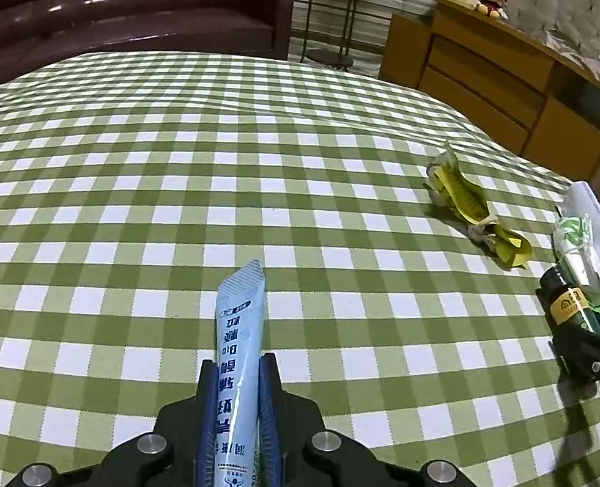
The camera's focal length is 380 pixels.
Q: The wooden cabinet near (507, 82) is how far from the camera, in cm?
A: 136.2 centimeters.
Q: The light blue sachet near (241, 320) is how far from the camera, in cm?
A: 11.9 centimeters.
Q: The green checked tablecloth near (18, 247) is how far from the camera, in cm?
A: 14.8 centimeters.
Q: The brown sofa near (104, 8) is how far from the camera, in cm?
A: 143.2 centimeters.
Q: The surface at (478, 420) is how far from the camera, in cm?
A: 12.8 centimeters.
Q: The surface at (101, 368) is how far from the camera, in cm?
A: 11.7 centimeters.
